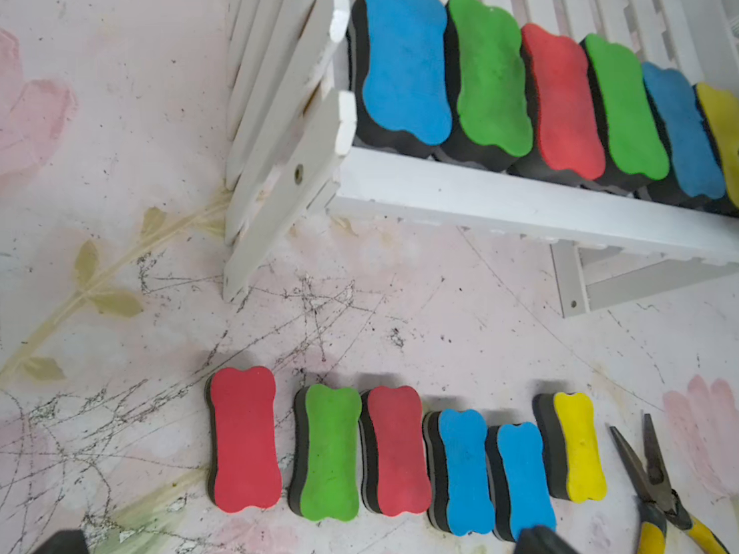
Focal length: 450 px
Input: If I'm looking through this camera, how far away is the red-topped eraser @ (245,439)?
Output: approx. 0.235 m
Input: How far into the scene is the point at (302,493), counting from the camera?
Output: approx. 0.242 m
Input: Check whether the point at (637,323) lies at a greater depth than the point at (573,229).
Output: yep
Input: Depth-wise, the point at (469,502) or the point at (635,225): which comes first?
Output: the point at (635,225)
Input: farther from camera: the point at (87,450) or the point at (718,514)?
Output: the point at (718,514)
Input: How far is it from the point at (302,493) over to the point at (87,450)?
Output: approx. 0.117 m
